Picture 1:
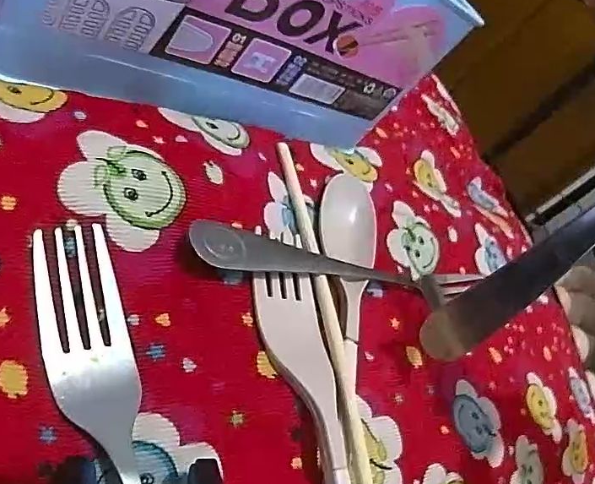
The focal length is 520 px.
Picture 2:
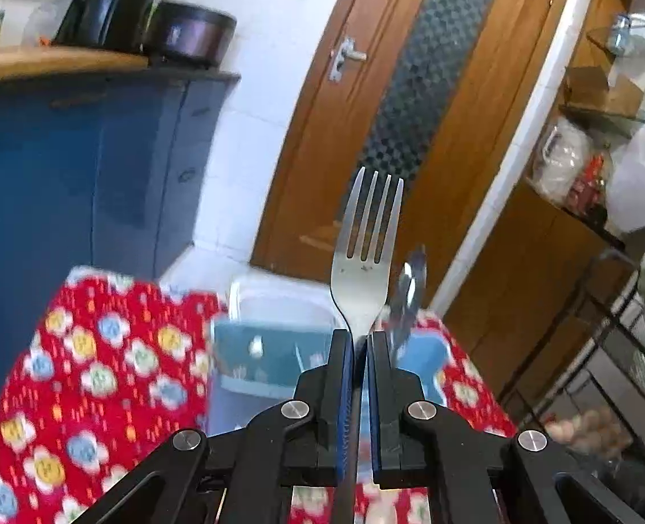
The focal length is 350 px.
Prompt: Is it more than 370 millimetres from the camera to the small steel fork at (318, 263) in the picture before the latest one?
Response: No.

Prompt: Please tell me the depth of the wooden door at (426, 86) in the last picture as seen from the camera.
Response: 1207 millimetres, roughly.

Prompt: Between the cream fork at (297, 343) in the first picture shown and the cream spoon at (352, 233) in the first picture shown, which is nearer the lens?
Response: Looks like the cream fork.

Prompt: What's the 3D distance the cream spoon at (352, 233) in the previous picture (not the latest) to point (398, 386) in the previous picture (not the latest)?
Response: That's roughly 63 millimetres.

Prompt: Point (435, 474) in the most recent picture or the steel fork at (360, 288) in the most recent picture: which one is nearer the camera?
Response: Going with point (435, 474) in the most recent picture.

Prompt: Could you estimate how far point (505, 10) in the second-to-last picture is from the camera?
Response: It's roughly 1039 millimetres from the lens.

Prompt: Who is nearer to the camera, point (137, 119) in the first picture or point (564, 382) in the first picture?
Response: Going with point (137, 119) in the first picture.

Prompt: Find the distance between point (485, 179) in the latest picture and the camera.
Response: The camera is 1354 millimetres from point (485, 179) in the latest picture.

